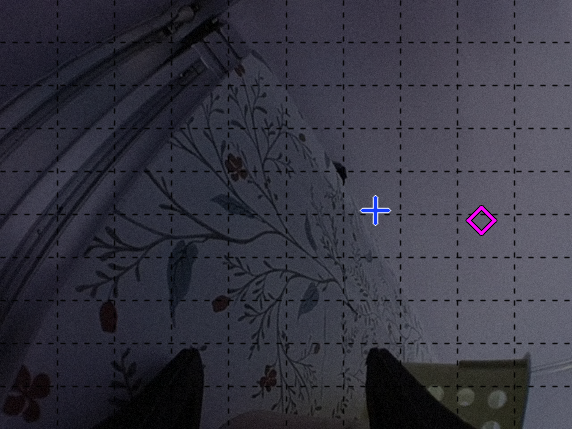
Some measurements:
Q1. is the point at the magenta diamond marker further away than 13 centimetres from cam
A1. Yes

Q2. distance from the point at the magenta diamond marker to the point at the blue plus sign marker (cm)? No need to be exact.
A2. 14 centimetres

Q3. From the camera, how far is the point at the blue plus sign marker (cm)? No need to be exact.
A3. 34 centimetres

